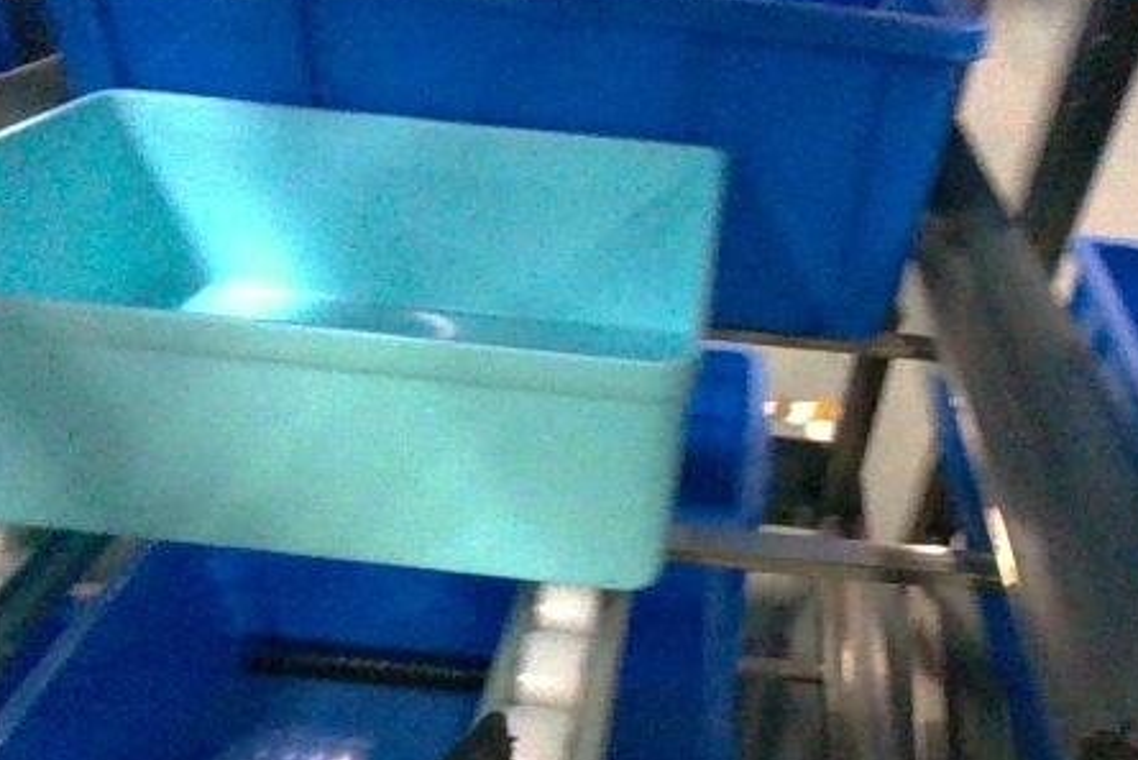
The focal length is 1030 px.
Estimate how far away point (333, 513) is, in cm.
37.2
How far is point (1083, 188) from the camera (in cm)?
82.5
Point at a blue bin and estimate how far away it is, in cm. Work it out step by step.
Location: (694, 65)
Endpoints: (64, 51), (939, 147)
Apparent size = √((939 - 64)² + (147 - 51)²) = 880 px
True size ≈ 45.5 cm
Depth = focal length · true size / apparent size = 1030 · 45.5 / 880 = 53.3 cm
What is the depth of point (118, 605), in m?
0.709
